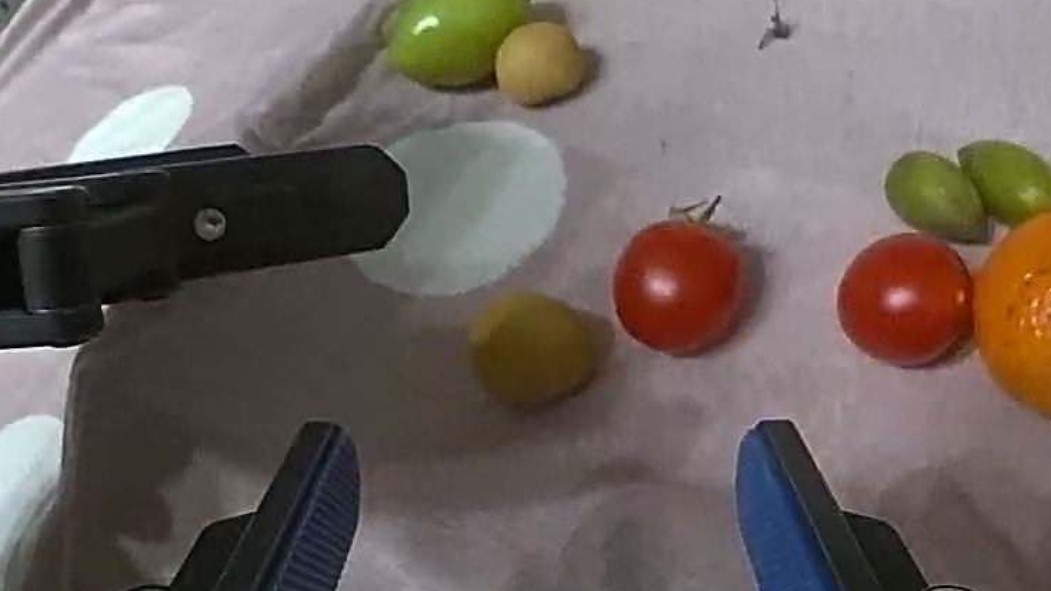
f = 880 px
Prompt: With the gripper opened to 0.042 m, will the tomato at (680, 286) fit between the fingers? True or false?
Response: true

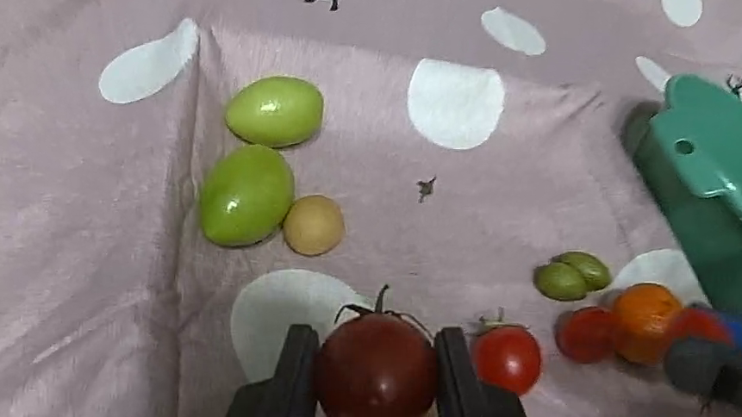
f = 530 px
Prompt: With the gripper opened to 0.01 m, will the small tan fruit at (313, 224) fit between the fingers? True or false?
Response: false

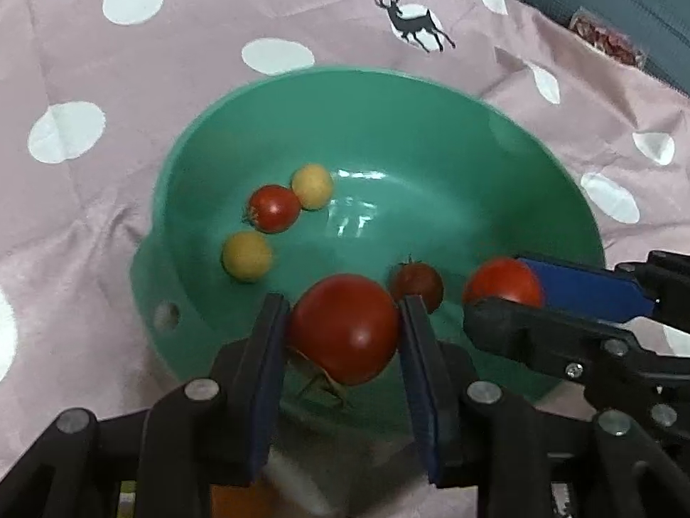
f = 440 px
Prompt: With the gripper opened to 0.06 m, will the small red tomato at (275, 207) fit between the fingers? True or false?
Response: true

